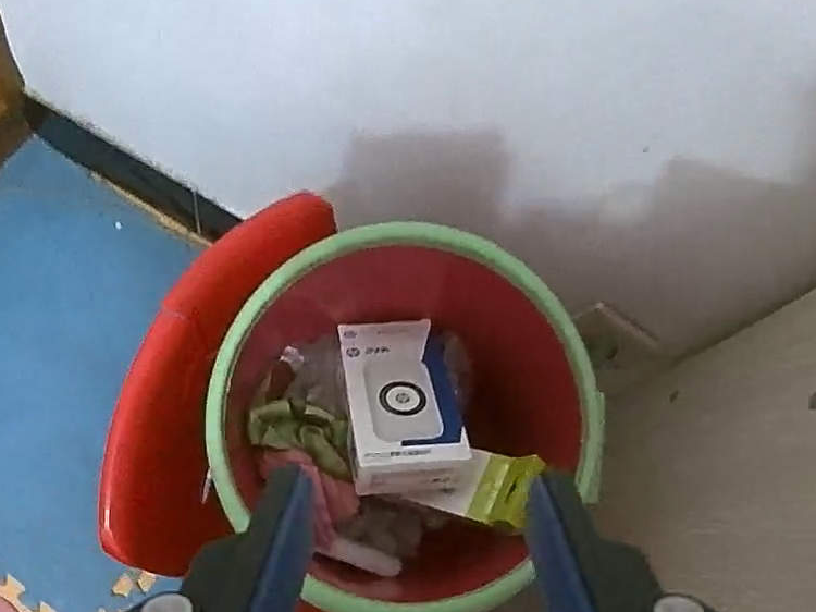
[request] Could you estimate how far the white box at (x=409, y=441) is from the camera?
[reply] ~42.1cm.
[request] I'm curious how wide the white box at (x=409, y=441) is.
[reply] ~7.3cm.
